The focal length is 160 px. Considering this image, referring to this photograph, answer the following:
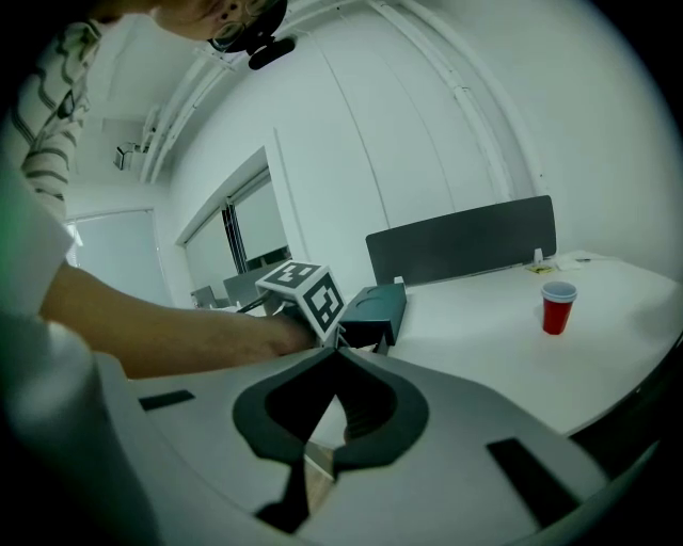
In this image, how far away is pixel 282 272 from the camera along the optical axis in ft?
0.623

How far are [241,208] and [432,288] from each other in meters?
1.566

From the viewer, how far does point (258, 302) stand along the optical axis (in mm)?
172

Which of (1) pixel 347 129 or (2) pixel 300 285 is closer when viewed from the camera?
(2) pixel 300 285

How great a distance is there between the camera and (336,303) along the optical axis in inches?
7.72

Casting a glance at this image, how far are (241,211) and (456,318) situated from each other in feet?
5.397

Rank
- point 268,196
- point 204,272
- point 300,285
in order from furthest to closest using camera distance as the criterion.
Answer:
point 204,272 → point 268,196 → point 300,285

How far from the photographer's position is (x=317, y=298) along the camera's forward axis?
17.0 centimetres

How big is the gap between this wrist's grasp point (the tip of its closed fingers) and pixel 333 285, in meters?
0.097

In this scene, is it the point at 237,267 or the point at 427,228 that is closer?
the point at 427,228

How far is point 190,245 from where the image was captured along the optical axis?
178.3 centimetres

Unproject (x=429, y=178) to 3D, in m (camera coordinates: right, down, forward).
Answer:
(0.390, -0.407, 0.599)

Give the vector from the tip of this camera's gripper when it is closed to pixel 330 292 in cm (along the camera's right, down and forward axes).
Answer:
(-0.5, -2.8, 8.3)

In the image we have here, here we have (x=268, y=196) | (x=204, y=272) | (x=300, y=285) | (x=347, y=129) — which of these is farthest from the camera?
(x=204, y=272)

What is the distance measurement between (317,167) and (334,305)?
0.831m

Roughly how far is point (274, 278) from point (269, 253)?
119.4 cm

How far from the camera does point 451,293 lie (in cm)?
47.3

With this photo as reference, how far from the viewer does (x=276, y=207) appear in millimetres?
1128

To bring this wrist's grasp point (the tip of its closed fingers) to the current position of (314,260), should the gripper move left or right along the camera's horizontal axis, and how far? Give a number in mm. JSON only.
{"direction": "left", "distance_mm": 142}

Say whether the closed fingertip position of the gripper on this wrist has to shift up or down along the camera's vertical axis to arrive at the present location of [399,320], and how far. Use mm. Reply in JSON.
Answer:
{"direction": "down", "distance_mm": 75}

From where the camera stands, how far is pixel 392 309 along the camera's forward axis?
368 mm

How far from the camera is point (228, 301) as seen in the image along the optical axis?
1.628 meters

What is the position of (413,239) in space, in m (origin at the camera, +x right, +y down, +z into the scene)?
(0.281, -0.123, 0.586)

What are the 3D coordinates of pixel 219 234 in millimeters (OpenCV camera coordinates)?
(-1263, -388, 1431)

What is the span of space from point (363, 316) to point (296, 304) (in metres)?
0.249

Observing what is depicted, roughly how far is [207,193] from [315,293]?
5.728ft

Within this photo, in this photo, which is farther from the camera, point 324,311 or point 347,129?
point 347,129
